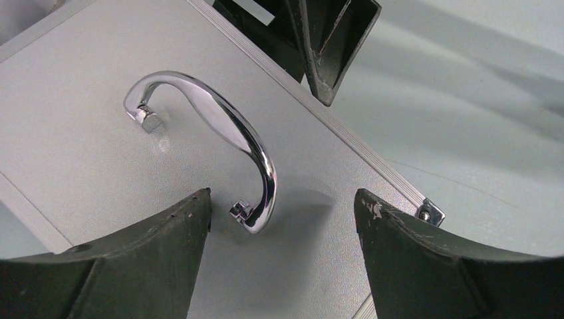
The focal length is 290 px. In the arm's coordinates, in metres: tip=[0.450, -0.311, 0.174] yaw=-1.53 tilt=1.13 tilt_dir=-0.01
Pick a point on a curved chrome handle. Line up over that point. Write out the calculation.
Curved chrome handle: pixel (222, 116)
Going straight down, the gripper lands at: (279, 198)
Offset right in the picture ≈ -0.028 m
Offset up in the picture ≈ 0.031 m
Picture right, in the arm's axes = (cos(yaw), sin(yaw)) = (cos(-1.53), sin(-1.53)) = (0.041, -0.999)
Picture up, in the arm's axes = (-sin(yaw), cos(yaw)) = (0.999, 0.041)
Move = offset right × picture right + offset up × picture up = -0.028 × (0.041, -0.999) + 0.031 × (0.999, 0.041) = (0.030, 0.029) m
Goal = tip + move = (0.450, -0.311) + (0.030, 0.029) = (0.480, -0.282) m
Distance to move = √(0.030² + 0.029²) = 0.042 m
Lined up already (within 0.02 m)? 0.042 ≥ 0.02, so no
